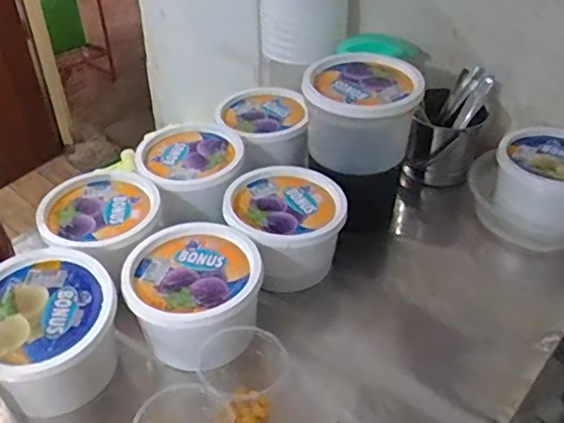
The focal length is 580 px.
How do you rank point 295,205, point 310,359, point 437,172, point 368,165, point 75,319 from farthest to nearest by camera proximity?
point 437,172 → point 368,165 → point 295,205 → point 310,359 → point 75,319

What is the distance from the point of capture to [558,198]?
1.001 m

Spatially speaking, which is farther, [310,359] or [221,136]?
[221,136]

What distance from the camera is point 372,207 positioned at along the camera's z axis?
996 mm

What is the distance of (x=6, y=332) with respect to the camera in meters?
0.653

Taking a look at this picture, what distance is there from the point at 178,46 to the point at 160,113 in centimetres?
32.6

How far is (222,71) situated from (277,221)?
1.018 metres

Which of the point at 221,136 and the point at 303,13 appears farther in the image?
the point at 303,13

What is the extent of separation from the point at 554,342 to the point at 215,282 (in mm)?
751

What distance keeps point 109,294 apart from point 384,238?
1.600 ft

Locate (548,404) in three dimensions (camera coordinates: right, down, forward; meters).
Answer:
(0.497, 0.359, 1.104)

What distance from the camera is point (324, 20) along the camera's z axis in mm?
1178

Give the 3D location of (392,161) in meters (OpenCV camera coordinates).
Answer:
(0.193, -0.088, 1.032)

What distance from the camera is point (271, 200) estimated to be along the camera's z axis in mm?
873

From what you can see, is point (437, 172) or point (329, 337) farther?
point (437, 172)

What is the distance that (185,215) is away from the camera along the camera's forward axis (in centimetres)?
94.7

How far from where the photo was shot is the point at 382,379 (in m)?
0.797

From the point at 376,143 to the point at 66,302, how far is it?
1.822 feet

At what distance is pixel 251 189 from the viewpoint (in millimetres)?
890

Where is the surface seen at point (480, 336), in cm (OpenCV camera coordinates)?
(31.0, 19.4, 92.1)

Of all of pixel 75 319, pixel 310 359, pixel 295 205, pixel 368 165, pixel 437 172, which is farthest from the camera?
pixel 437 172

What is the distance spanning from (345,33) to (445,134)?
36.9 centimetres

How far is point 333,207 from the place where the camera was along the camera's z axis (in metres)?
0.859
